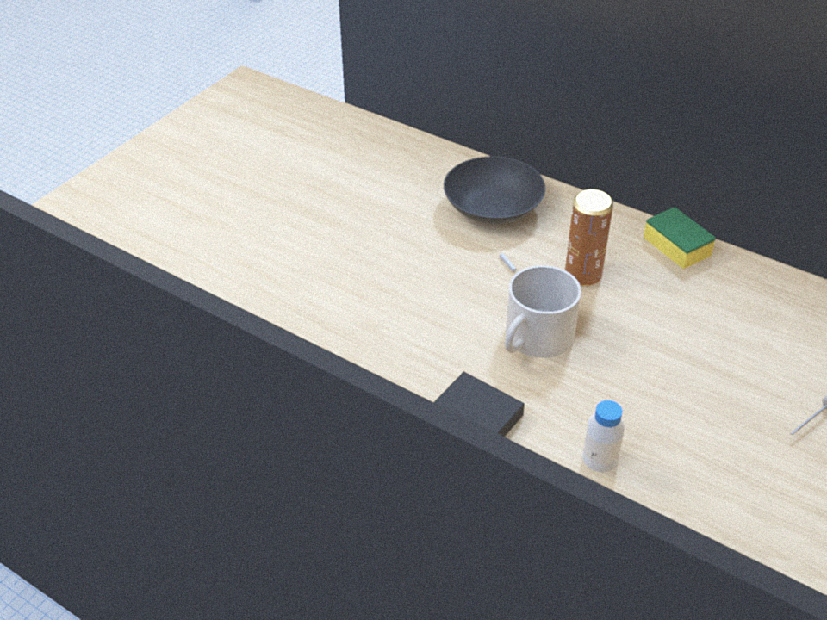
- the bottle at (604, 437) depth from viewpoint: 4ft
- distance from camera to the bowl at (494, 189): 5ft
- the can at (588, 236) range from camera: 5ft
